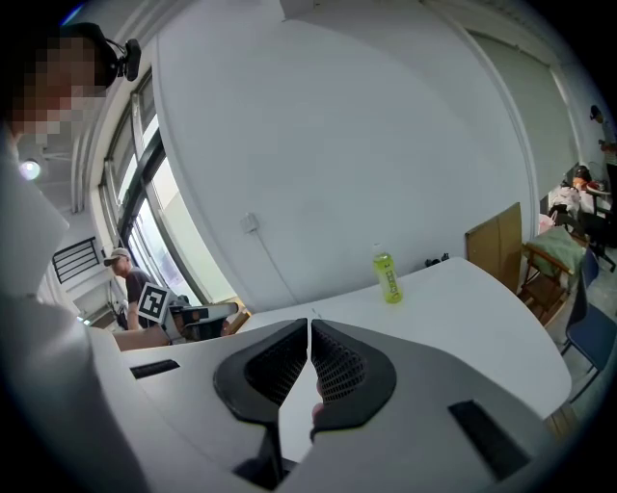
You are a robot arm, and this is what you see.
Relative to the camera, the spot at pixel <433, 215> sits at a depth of 58.7 cm.
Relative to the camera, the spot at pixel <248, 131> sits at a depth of 59.0 cm.
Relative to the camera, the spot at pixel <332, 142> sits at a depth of 56.5 cm.
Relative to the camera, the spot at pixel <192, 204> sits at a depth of 74.8 cm.
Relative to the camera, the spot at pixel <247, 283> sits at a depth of 86.5 cm.
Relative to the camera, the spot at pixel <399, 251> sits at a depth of 66.8 cm.
